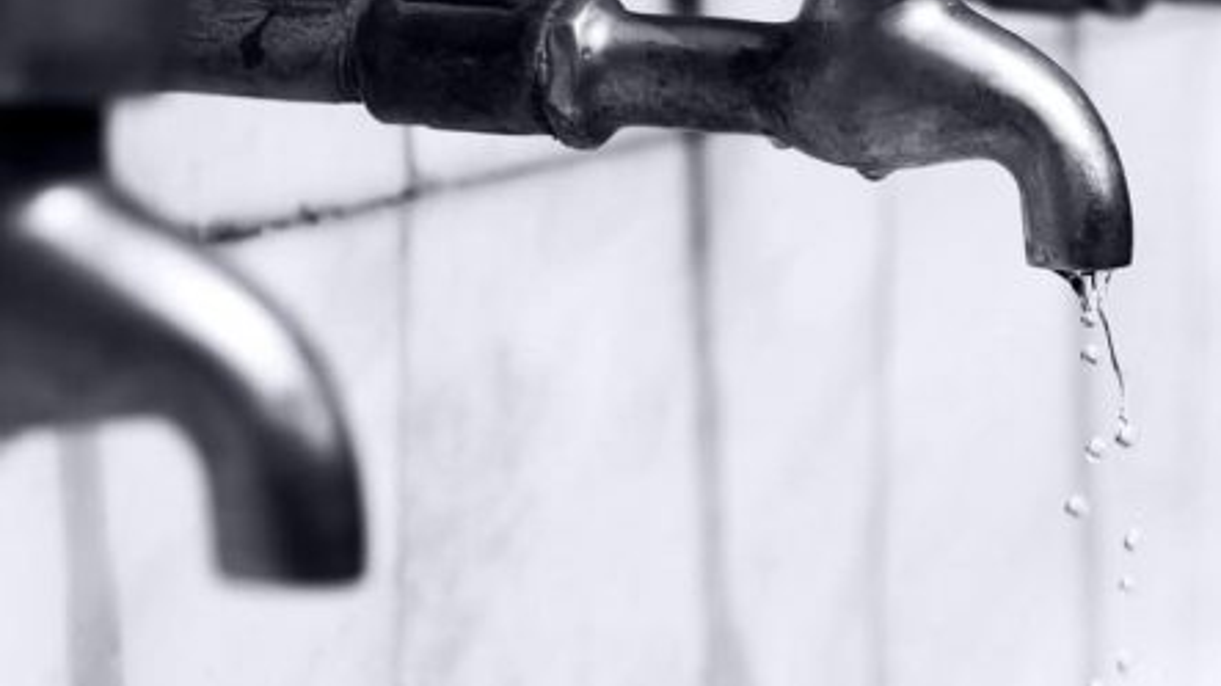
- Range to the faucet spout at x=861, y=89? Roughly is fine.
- Approximately 0.76 metres.
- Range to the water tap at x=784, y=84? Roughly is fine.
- Approximately 0.77 metres.
